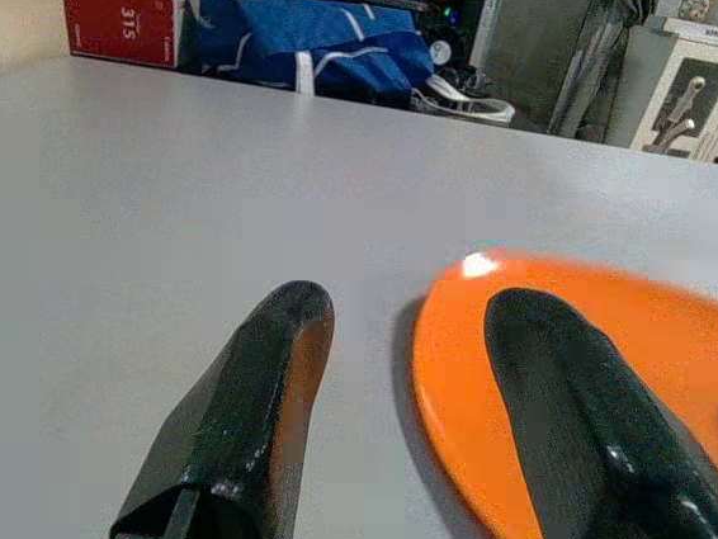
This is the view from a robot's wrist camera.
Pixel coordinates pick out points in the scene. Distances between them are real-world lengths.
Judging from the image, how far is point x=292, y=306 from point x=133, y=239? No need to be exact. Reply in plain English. In the real scene, point x=292, y=306 and point x=133, y=239 are separated by 29 cm, point to point.
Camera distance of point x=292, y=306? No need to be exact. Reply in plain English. In camera coordinates, point x=292, y=306 has a depth of 9 cm.
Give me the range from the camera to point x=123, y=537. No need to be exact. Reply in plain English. From where the picture was taken, point x=123, y=537 is about 6 cm away.
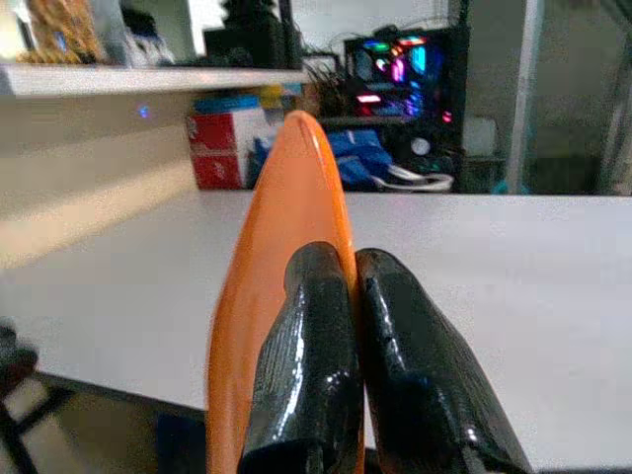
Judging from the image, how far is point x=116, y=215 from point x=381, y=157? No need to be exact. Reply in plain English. In the real scene, point x=116, y=215 and point x=381, y=157 are separated by 65 cm, point to point.
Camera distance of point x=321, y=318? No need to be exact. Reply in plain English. In camera coordinates, point x=321, y=318 has a depth of 7 cm.
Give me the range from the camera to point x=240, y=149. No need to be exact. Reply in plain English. From where the picture was taken, point x=240, y=149 is about 109 cm away.
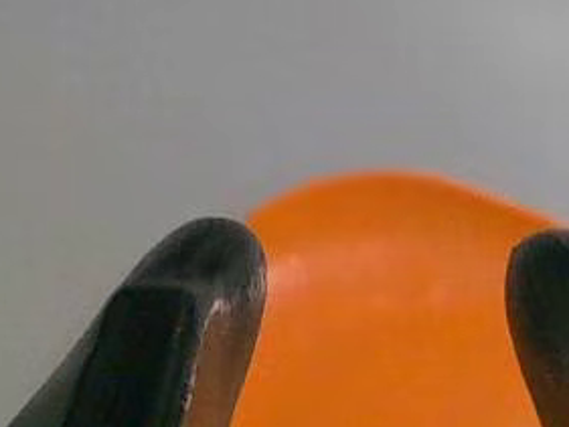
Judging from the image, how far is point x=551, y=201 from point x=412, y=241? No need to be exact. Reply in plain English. In the real scene, point x=551, y=201 and point x=412, y=241 are separated by 7 cm, point to point.
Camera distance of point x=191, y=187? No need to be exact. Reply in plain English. In camera coordinates, point x=191, y=187 has a depth of 28 cm.
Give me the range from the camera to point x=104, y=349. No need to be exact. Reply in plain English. From where the picture was taken, point x=104, y=349 is about 7 cm away.
